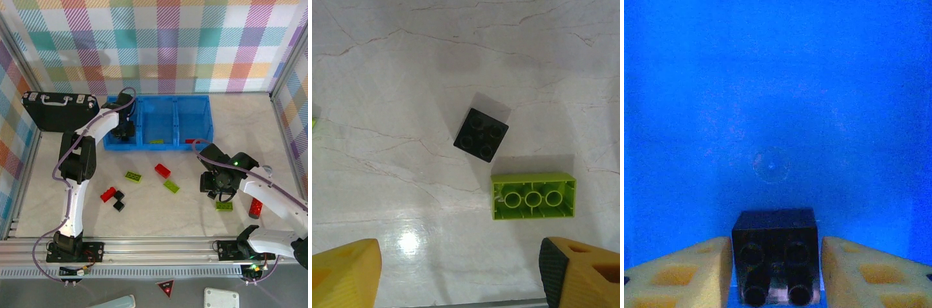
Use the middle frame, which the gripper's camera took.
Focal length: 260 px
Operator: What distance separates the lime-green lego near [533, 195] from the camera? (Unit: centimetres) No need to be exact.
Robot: Approximately 21cm.
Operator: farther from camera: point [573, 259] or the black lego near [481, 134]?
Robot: The farther one is the black lego near [481, 134].
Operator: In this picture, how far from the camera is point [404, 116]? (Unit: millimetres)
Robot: I'd say 209mm.
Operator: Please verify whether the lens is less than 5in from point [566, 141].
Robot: No
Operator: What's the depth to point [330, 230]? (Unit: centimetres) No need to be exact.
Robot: Maybe 23cm.
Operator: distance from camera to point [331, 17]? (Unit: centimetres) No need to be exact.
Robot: The depth is 19cm.
